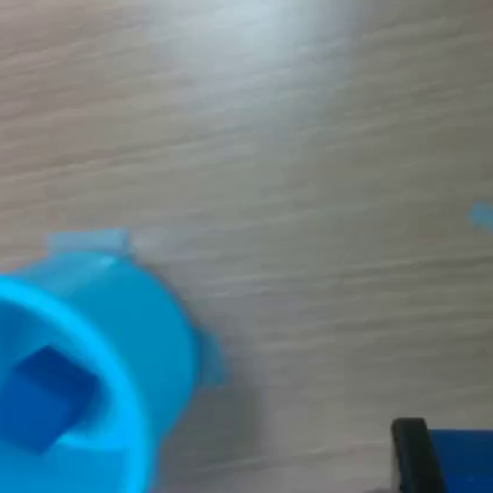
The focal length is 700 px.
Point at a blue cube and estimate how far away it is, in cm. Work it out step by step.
Location: (45, 395)
Edges: (6, 380), (75, 423)
Apparent size = √((75 − 6)² + (423 − 380)²) = 81 px
True size ≈ 2.9 cm
Depth = focal length × true size ÷ apparent size = 700 × 2.9 ÷ 81 = 25.1 cm
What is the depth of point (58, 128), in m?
0.274
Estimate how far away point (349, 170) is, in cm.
26.3
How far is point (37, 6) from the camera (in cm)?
26.6
